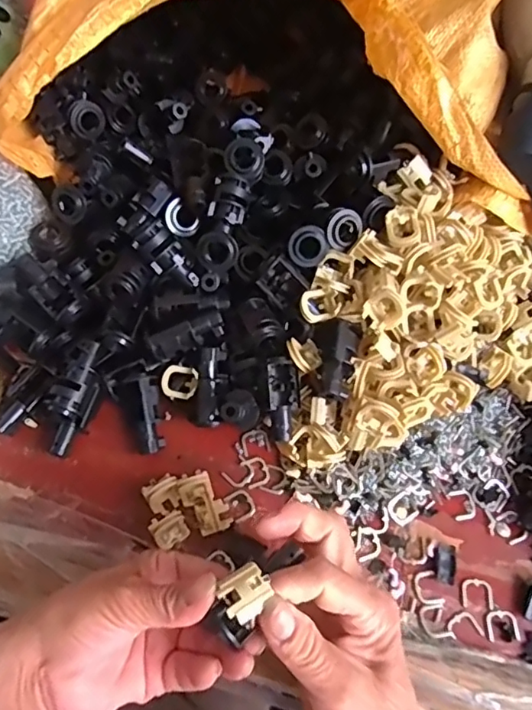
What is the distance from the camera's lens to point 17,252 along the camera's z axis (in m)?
0.383

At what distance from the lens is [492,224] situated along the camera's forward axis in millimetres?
388

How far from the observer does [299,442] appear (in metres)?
0.367

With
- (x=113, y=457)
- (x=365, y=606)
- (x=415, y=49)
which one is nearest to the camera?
(x=365, y=606)

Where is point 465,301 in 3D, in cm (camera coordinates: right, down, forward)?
(13.5, -3.7, 36.8)

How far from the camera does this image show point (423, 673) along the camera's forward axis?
307mm

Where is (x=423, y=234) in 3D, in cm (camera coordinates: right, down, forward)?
(10.5, -8.0, 36.2)

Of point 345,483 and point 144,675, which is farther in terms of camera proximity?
point 345,483

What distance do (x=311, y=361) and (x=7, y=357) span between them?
0.725ft

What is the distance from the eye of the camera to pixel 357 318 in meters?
0.362

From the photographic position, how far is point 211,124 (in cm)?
43.2

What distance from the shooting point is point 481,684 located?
1.004ft

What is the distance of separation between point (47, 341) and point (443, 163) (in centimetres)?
30.5

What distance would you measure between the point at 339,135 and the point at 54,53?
0.204 meters

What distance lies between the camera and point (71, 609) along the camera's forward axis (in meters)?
0.249

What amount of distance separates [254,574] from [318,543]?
0.151 feet

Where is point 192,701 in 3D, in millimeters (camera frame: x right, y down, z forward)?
(-53, 247, 386)

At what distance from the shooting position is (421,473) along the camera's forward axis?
359mm

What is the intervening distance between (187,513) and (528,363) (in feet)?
0.826

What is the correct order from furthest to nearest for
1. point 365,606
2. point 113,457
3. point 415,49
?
1. point 113,457
2. point 415,49
3. point 365,606

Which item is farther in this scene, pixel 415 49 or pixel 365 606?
pixel 415 49

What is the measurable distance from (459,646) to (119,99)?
459mm

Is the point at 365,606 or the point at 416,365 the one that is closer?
the point at 365,606
